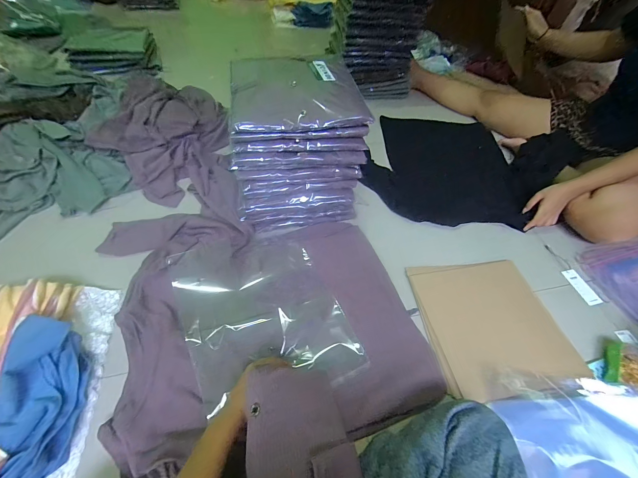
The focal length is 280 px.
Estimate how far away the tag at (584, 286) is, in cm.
67.0
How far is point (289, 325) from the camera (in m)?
0.545
